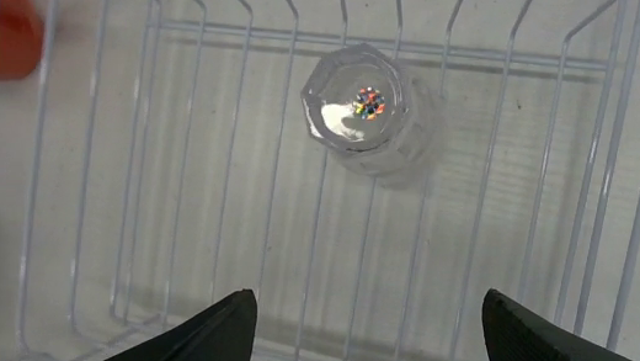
Prompt: Along the direction of approach, how far does the cups near [363, 116] lie ahead of the tips?
Response: 8.2 cm

